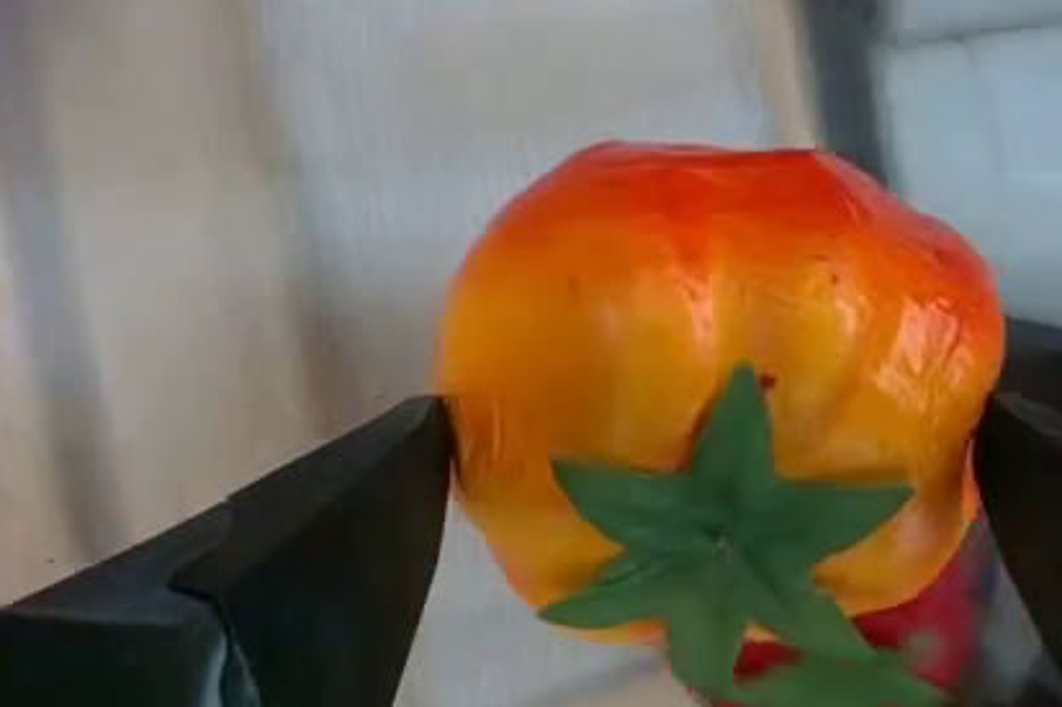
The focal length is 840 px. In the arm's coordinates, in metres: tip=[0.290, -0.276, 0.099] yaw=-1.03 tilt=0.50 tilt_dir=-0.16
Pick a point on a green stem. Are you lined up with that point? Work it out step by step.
Green stem: at (721, 428)
Spot straight below the gripper: (714, 438)
Error right in the image ~ -0.007 m
Error up in the image ~ 0.004 m
Image right, in the arm's axes = (cos(yaw), sin(yaw)) = (cos(-1.03), sin(-1.03)) = (0.515, -0.857)
Image up, in the arm's axes = (-sin(yaw), cos(yaw)) = (0.857, 0.515)
Move = error right * image right + error up * image up = -0.007 * (0.515, -0.857) + 0.004 * (0.857, 0.515) = (0.000, 0.008) m
Goal = tip + move = (0.290, -0.276) + (0.000, 0.008) = (0.290, -0.268) m
Distance to move = sqrt(0.000**2 + 0.008**2) = 0.008 m
Lined up (within 0.02 m)? 0.008 < 0.02, so yes
